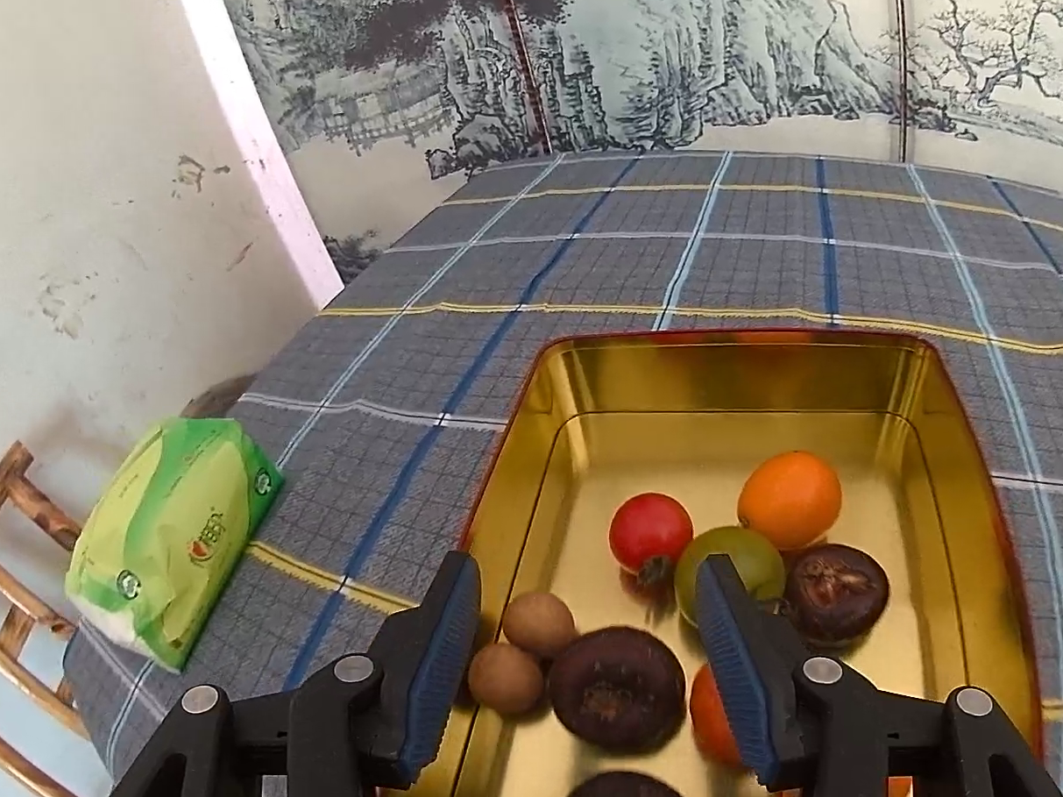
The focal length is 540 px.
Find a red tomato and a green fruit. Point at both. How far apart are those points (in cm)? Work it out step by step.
Red tomato: pixel (648, 533), depth ≈ 18.7 cm
Green fruit: pixel (755, 557), depth ≈ 16.4 cm
Gap in the image plane ≈ 3.3 cm
Depth gap = 18.7 - 16.4 = 2.3 cm
Total distance = sqrt(gap in the image plane^2 + depth gap^2) = sqrt(3.3^2 + 2.3^2) = 4.0 cm
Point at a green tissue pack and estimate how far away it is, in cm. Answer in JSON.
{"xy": [156, 552], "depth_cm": 19.6}
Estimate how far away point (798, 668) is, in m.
0.07
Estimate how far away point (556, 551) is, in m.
0.22
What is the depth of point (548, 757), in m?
0.16
